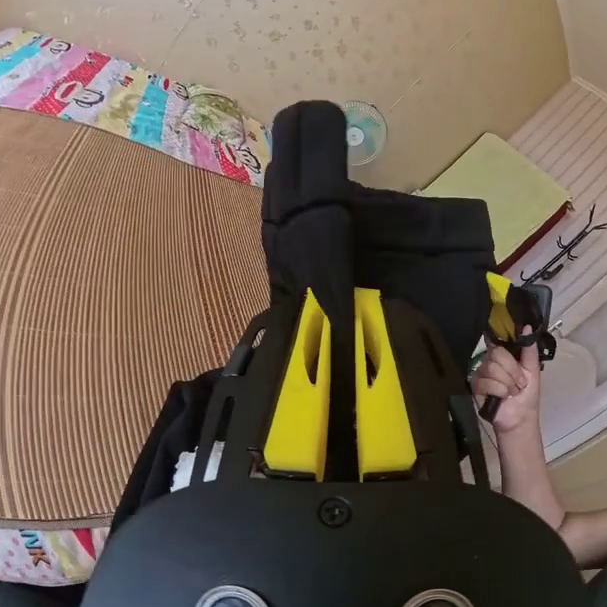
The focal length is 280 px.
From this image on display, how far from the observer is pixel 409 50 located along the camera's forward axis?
1314 millimetres

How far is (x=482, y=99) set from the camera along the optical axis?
5.515 feet

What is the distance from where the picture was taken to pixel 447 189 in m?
2.216

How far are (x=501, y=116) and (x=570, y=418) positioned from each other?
116.51 inches

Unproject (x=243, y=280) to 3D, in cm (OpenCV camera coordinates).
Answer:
(-15.2, -5.7, 70.7)

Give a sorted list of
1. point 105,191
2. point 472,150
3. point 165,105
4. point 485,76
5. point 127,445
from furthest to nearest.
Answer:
point 472,150 → point 485,76 → point 165,105 → point 105,191 → point 127,445

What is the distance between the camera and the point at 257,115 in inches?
59.42

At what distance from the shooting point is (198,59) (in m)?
1.120

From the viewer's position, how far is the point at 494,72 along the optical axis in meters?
1.458

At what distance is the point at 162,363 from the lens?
454mm

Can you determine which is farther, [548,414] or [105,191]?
[548,414]

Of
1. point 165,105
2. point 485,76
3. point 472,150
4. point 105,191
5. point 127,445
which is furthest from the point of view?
point 472,150

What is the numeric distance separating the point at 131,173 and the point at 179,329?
19.06 inches

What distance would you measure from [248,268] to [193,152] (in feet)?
1.795

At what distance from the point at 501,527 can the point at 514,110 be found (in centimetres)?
322.1

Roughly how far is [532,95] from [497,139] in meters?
0.690

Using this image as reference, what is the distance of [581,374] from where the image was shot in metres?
1.661

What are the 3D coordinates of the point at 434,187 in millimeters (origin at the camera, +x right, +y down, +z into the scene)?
(1204, -1096, 2310)

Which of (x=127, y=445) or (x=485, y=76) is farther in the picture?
(x=485, y=76)

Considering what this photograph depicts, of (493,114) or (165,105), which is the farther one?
(493,114)

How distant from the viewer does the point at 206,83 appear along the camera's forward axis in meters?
1.248

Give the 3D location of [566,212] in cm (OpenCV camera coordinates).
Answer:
(225.2, -79.0, 165.9)

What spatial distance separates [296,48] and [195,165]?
1082 mm
